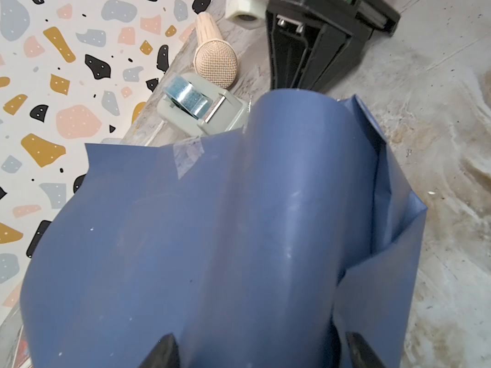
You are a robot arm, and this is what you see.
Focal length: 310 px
the beige microphone at column 214, row 62 from fingertips, gripper axes - Left by 2.0in / up by 1.8in / forward by 11.2in
the beige wooden handle at column 205, row 25 forward offset from the gripper tips along the gripper's axis - 16.2in
Wrist image vertical direction from the gripper axis for the beige wooden handle at column 205, row 25 - Up
the beige wooden handle at column 205, row 25 horizontal offset from tool tip - Left by 3.0in
